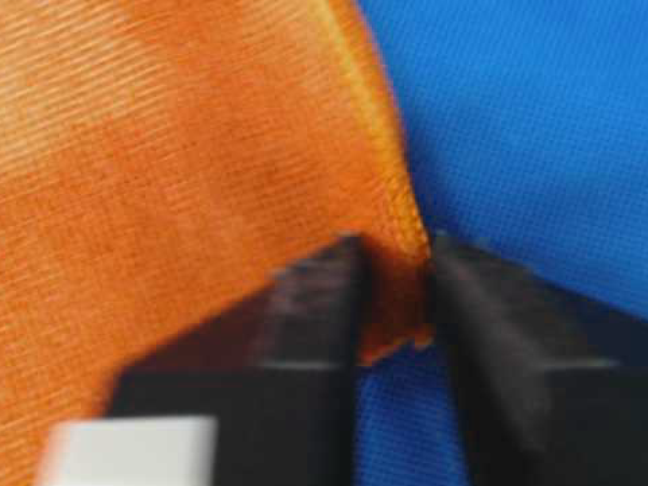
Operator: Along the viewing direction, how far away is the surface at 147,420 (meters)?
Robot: It's roughly 0.079 m from the lens.
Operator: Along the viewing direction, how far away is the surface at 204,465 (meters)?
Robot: It's roughly 0.077 m from the lens.
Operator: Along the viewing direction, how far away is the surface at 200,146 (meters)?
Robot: It's roughly 0.149 m from the lens.
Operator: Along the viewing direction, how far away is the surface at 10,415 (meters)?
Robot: It's roughly 0.146 m from the lens.
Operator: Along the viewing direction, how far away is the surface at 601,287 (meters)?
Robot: It's roughly 0.169 m from the lens.
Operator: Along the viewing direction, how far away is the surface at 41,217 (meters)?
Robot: It's roughly 0.146 m from the lens.
